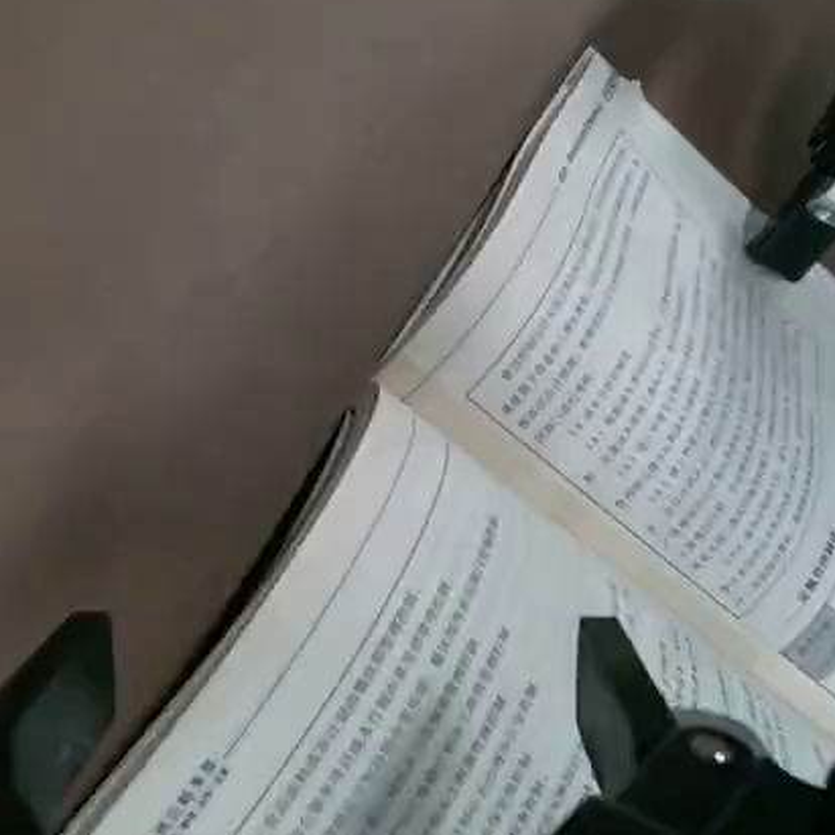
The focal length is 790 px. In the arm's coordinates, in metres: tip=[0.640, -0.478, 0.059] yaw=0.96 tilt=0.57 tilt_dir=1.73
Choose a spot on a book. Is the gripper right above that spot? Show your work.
Book: pixel (634, 427)
Going straight down, the gripper lands at: (320, 623)
Offset right in the image ≈ 0.103 m
Offset up in the image ≈ 0.054 m
Image right, in the arm's axes = (cos(yaw), sin(yaw)) = (cos(0.96), sin(0.96)) = (0.574, 0.819)
Image up, in the arm's axes = (-sin(yaw), cos(yaw)) = (-0.819, 0.574)
Move = offset right × image right + offset up × image up = 0.103 × (0.574, 0.819) + 0.054 × (-0.819, 0.574) = (0.015, 0.115) m
New position = tip + move = (0.640, -0.478) + (0.015, 0.115) = (0.655, -0.363) m
Length of the move = √(0.015² + 0.115²) = 0.116 m
Lined up (within 0.02 m)? 0.116 ≥ 0.02, so no
